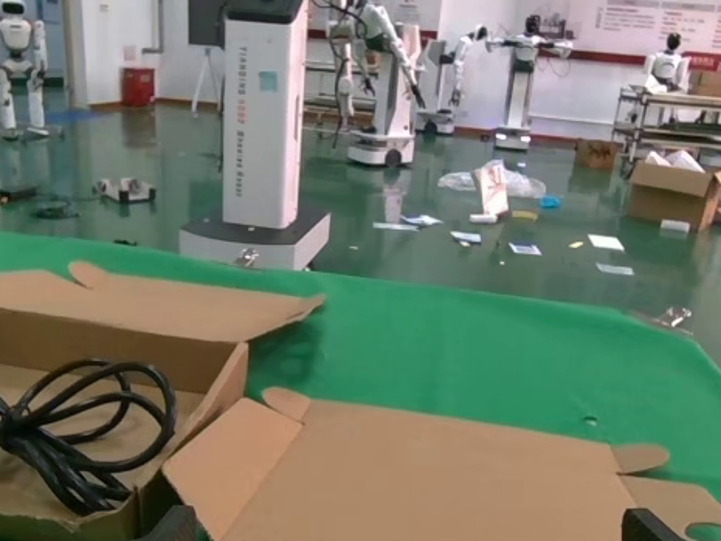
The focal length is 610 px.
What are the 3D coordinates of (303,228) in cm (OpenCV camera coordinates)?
(-25.6, -18.7, 272.0)

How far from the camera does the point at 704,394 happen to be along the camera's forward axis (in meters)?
0.58

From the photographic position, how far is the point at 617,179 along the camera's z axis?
5.85m

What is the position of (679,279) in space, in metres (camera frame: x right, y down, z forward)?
(1.769, 0.051, 3.339)

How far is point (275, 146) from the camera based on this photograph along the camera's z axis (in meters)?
2.58

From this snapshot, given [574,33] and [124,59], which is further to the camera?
[124,59]

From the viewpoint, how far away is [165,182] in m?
4.60

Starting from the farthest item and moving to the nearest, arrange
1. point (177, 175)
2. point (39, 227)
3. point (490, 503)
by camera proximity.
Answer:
point (177, 175), point (39, 227), point (490, 503)

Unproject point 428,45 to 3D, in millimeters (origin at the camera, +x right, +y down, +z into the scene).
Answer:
(733, -2418, 6514)

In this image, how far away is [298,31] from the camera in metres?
2.51

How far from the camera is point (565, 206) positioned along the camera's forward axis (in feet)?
15.55

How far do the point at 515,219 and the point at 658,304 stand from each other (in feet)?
4.84

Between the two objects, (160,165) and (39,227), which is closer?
(39,227)

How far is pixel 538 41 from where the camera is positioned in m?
6.31

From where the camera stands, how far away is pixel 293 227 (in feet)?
8.96

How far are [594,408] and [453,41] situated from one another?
664.8 centimetres

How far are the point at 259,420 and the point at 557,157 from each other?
256.52 inches

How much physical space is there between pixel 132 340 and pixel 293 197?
2.31 m

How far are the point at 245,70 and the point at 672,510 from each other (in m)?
2.39

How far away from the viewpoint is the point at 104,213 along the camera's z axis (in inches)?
148.45

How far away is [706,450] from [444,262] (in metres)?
2.86

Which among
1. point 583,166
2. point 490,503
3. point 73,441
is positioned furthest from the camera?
point 583,166

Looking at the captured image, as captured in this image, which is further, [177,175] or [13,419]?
[177,175]
